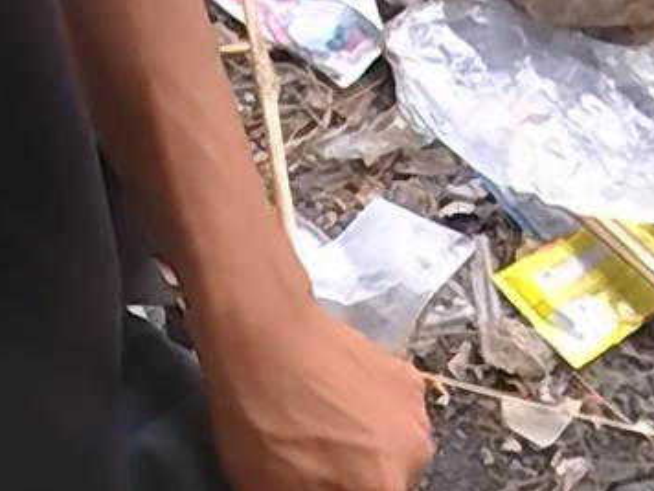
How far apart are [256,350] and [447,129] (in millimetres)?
535

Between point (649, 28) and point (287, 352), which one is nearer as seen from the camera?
point (287, 352)

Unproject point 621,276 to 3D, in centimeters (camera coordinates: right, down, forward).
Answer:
(24.3, 2.6, 87.8)

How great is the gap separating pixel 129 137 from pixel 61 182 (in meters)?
0.078

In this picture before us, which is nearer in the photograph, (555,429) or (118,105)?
(118,105)

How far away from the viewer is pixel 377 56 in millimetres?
959

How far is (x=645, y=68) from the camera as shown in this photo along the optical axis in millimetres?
968

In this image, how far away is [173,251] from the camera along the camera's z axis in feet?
1.458

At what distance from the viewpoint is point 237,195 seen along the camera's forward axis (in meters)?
0.450

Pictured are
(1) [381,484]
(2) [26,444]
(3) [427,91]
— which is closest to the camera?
(2) [26,444]

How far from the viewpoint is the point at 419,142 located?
927mm

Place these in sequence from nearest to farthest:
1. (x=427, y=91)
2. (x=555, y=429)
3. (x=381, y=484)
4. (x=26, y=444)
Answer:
(x=26, y=444) < (x=381, y=484) < (x=555, y=429) < (x=427, y=91)

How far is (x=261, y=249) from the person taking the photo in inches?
17.65

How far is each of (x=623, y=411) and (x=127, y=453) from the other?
0.511 meters

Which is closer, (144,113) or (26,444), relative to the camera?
(26,444)

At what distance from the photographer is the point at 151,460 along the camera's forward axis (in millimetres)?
438

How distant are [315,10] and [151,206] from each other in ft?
1.923

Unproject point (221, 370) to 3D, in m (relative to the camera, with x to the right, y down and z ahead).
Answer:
(-0.043, 0.051, 0.437)

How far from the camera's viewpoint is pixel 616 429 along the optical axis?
0.819 meters

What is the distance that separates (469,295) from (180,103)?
0.461 meters

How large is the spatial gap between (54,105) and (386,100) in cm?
63.6

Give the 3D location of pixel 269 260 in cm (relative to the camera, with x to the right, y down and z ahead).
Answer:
(-2.4, 0.6, 44.9)

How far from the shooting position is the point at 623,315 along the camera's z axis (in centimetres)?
86.6
